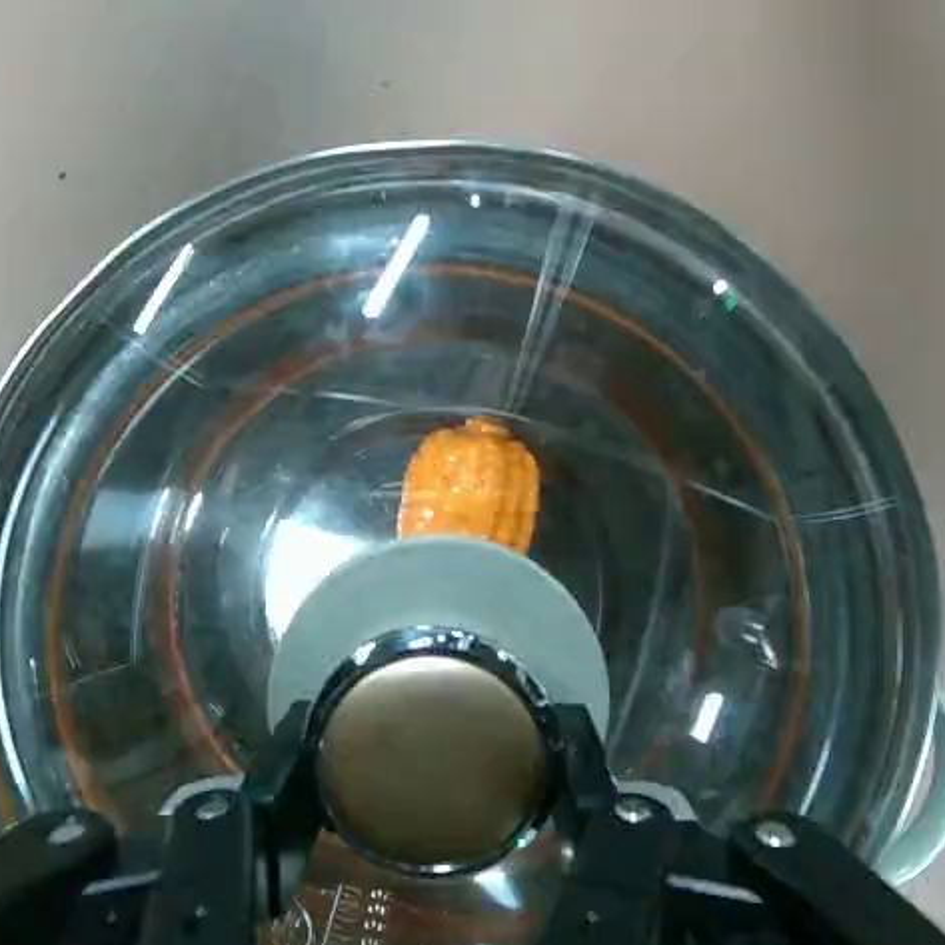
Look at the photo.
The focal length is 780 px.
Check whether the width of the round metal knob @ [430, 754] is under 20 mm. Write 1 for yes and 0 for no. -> 0
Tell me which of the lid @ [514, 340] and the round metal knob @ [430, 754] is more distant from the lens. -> lid
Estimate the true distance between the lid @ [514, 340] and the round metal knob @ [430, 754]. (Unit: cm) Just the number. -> 11.4
